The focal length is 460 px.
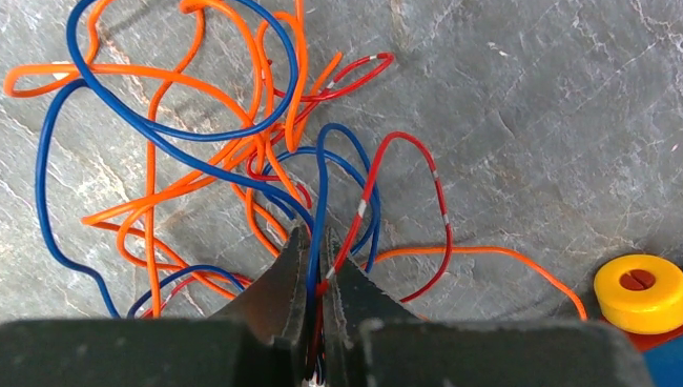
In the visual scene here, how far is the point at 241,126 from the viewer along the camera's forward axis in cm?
13.7

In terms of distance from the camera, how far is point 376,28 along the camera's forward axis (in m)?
0.130

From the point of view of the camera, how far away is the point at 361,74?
5.32 inches

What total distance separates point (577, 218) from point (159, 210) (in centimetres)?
14.5

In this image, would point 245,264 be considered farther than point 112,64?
Yes

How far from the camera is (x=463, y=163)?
0.496ft

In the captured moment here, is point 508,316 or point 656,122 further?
point 508,316

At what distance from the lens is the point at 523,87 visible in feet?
0.469

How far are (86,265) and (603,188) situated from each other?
0.180 m

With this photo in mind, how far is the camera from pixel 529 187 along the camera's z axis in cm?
15.8

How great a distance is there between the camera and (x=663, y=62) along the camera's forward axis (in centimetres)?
14.5

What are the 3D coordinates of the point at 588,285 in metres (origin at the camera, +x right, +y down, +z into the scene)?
(0.095, 0.035, 0.179)

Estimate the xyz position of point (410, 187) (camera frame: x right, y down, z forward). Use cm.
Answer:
(2.3, -0.2, 15.2)

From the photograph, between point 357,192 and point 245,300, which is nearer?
point 245,300

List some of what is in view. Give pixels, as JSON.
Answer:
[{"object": "yellow ring", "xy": [643, 292]}]

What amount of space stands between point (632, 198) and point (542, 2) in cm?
7.9

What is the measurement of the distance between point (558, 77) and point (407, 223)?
0.218 ft

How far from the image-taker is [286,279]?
0.324ft
